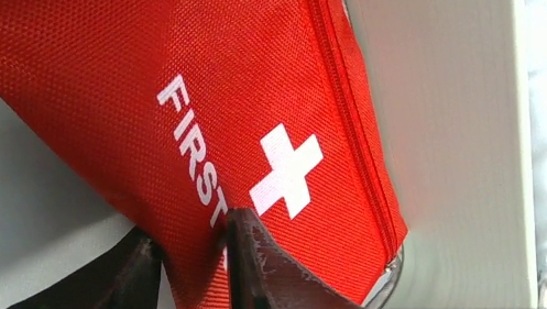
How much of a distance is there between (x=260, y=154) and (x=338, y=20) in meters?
0.067

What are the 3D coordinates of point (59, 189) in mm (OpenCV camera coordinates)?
(-66, 11, 140)

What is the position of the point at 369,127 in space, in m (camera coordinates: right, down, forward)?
(0.042, -0.012, 0.214)

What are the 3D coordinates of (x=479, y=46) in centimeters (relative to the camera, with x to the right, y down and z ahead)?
(7.2, -3.8, 17.2)

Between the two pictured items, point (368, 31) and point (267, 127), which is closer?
point (267, 127)

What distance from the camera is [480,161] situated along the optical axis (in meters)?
0.202

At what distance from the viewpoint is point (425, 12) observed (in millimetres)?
178

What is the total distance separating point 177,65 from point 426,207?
0.159 meters

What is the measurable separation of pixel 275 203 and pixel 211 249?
3.7 cm

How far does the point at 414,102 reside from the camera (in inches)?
8.13

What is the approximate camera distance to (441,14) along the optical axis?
0.174 meters

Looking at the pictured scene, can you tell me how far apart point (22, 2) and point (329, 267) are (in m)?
0.151

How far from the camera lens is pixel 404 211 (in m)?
0.254

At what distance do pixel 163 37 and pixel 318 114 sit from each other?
7.8 centimetres

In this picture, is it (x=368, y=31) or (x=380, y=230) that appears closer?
(x=368, y=31)

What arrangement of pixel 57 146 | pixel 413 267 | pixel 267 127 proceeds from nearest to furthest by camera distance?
pixel 57 146 < pixel 267 127 < pixel 413 267

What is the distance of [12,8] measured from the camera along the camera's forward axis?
9.6 cm

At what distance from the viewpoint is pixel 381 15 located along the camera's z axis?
0.629ft

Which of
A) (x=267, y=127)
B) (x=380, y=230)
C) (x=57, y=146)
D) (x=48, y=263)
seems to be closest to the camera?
(x=57, y=146)

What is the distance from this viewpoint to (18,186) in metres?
0.131

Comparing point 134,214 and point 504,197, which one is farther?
point 504,197

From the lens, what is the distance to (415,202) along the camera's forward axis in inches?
9.62

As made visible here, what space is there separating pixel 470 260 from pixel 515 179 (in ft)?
0.201
